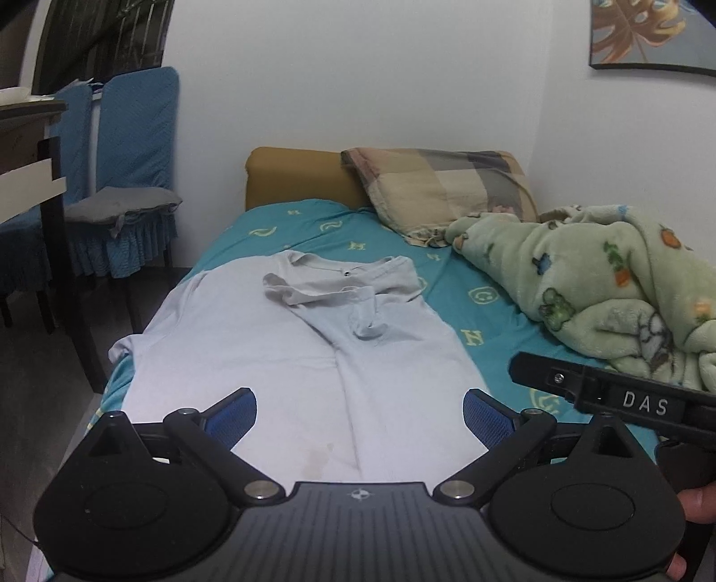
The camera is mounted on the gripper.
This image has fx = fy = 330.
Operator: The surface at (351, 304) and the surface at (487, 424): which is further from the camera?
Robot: surface at (351, 304)
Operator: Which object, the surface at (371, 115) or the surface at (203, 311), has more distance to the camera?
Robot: surface at (371, 115)
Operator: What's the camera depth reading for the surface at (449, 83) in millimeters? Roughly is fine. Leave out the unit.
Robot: 1004
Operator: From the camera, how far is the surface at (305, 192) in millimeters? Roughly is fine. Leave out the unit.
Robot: 1023
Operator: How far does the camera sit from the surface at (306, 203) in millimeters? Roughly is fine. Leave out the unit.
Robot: 980
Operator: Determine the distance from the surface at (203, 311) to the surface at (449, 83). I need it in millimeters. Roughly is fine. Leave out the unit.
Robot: 1168
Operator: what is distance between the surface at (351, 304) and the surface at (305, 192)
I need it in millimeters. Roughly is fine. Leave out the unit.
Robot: 685
